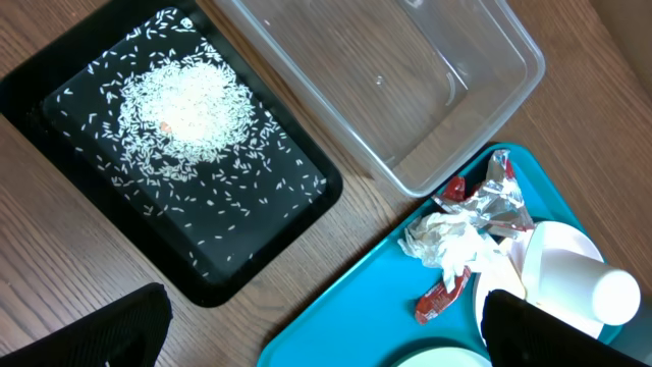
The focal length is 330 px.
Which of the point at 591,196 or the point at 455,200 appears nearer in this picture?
the point at 455,200

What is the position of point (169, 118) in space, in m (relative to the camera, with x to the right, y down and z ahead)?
(-0.159, -0.066, 0.334)

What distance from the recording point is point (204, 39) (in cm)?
33.9

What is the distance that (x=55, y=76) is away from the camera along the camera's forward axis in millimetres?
304

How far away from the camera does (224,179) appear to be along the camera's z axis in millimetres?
345

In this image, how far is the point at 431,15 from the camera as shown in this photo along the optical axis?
0.36 meters

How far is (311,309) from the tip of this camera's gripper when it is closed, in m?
0.28

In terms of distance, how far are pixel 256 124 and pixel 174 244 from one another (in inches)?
5.86

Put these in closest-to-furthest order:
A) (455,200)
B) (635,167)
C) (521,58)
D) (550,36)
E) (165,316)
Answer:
(165,316), (521,58), (455,200), (550,36), (635,167)

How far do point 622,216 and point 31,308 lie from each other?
701 mm

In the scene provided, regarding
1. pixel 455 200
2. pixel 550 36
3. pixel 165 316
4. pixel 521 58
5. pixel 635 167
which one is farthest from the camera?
pixel 635 167

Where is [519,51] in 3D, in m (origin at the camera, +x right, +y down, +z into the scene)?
(0.178, -0.123, 0.304)

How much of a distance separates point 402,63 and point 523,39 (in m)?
0.12

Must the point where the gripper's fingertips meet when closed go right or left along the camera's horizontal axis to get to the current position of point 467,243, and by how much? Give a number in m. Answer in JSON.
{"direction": "right", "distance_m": 0.141}

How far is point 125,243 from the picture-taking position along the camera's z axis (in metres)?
0.33

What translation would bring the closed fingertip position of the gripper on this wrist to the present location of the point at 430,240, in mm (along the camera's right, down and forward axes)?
(106, 23, 241)

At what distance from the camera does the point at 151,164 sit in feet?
1.09

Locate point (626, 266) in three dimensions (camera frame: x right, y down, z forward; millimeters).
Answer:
(405, 111, 444)

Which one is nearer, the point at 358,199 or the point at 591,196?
the point at 358,199

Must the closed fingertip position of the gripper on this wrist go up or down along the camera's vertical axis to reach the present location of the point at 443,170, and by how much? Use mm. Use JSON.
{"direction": "up", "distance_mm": 46}

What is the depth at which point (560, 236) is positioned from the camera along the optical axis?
393 millimetres

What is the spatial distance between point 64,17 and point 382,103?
0.33 meters

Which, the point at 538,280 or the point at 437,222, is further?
the point at 538,280

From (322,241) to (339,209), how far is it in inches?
1.58

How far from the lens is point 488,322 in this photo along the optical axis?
9.3 cm

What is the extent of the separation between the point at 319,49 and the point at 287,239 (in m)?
0.21

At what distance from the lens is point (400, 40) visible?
1.245 ft
